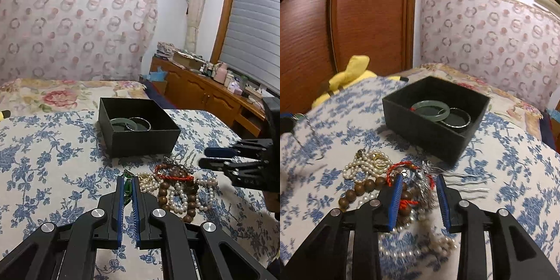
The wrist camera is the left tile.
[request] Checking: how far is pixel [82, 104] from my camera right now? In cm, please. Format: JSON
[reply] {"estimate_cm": 100.7}
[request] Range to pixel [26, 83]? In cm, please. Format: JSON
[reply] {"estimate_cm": 101.4}
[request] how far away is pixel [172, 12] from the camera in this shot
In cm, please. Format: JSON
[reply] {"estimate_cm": 183.6}
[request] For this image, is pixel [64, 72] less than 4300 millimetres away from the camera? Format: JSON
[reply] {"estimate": true}
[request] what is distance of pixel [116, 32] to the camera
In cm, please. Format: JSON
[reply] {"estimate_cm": 176.0}
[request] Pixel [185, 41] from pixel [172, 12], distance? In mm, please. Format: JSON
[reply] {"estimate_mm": 523}
